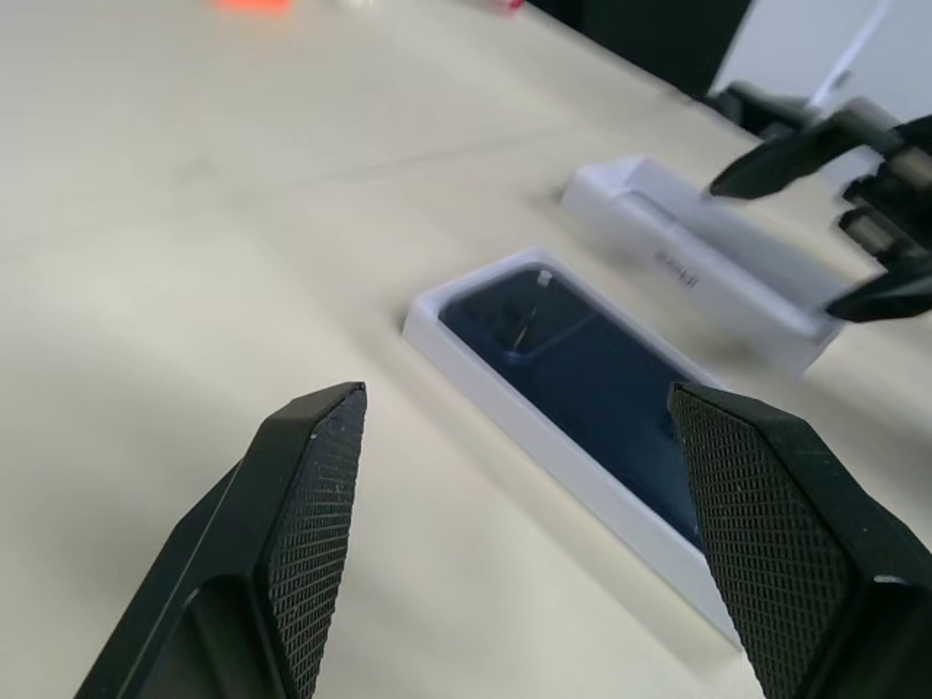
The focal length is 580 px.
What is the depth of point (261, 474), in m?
0.07
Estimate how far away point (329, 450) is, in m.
0.08
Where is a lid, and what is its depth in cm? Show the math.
Pixel: (698, 268)
Endpoints: (572, 176), (836, 336)
Apparent size = sqrt((836 - 572)**2 + (336 - 176)**2) = 309 px
Real size ~ 17.4 cm
Depth = focal length * real size / apparent size = 580 * 17.4 / 309 = 32.7 cm
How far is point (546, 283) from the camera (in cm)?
26.3
